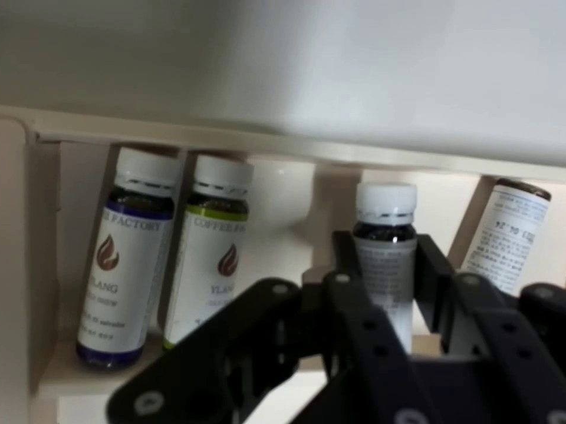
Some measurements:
is the camera less than 4 inches away from the spot at (x=497, y=274)
No.
Find the real distance, not the image one, between the spot at (x=207, y=68) and the spot at (x=130, y=268).
Approximately 3.2 inches.
Quick one: depth of the spot at (x=3, y=258)?
Approximately 5.5 inches.
Give me the depth of the spot at (x=99, y=325).
Approximately 6.0 inches.
closer one? the spot at (x=319, y=56) / the spot at (x=405, y=337)
The spot at (x=405, y=337).
